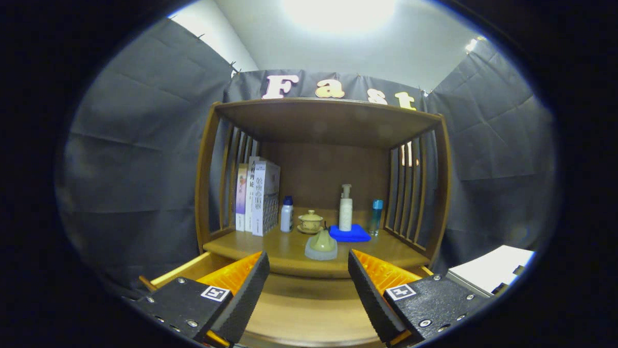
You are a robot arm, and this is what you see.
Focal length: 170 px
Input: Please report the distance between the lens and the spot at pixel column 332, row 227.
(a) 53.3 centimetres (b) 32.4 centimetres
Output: a
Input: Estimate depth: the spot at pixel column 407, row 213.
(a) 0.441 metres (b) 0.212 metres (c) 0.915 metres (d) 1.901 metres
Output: a
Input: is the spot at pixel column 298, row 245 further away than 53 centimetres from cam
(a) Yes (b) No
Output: b
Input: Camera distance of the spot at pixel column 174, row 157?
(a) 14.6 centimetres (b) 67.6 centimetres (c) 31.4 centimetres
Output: b
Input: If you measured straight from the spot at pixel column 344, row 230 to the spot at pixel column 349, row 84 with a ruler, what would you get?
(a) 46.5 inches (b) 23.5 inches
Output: a
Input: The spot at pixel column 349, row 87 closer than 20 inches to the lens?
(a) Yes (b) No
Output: b
